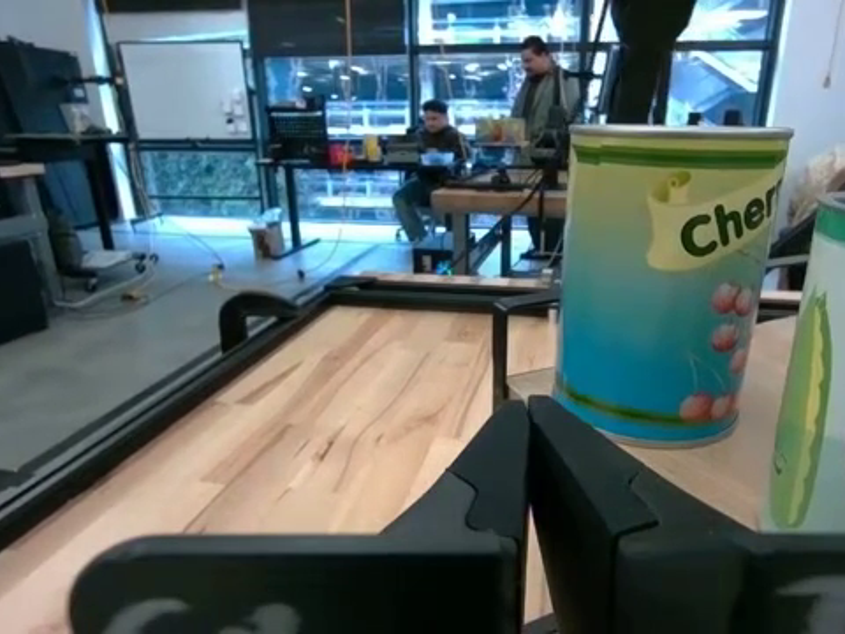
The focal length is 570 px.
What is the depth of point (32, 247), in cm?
310.1
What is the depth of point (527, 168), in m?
2.413
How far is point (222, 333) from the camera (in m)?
0.720
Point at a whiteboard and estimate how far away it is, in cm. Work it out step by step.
Pixel: (185, 76)
Opposite edges: (184, 43), (186, 138)
Span in pixels = sqrt((186 - 184)^2 + (138 - 43)^2) = 95 px
Actual span: about 77.5 cm
Depth = focal length * actual span / span in pixels = 570 * 77.5 / 95 = 465.0 cm
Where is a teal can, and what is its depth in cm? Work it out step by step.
Pixel: (673, 187)
Opposite edges: (660, 445), (682, 129)
Span in pixels = sqrt((682 - 660)^2 + (445 - 129)^2) = 317 px
Actual span: about 9.7 cm
Depth = focal length * actual span / span in pixels = 570 * 9.7 / 317 = 17.4 cm
